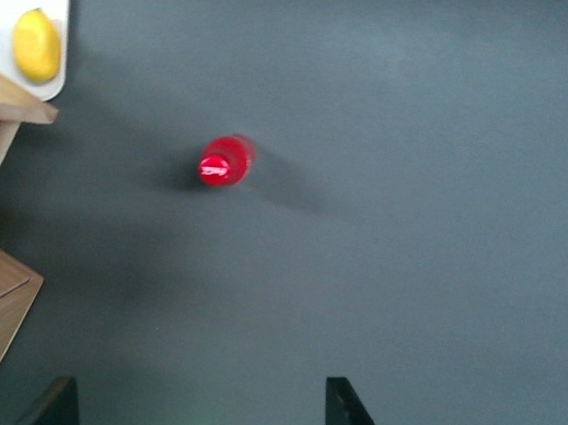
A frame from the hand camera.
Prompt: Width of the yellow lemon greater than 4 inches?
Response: no

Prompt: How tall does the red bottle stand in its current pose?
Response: around 7.5 inches

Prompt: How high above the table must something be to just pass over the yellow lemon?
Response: around 1.8 inches

